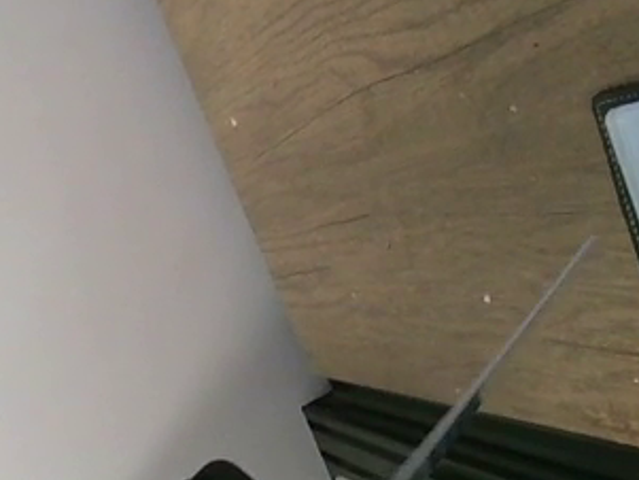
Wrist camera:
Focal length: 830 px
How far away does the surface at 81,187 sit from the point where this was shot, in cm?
65.5 cm.
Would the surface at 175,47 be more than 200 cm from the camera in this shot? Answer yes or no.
No.
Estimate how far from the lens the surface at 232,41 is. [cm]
53.8 cm.
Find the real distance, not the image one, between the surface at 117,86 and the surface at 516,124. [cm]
42.4 cm.
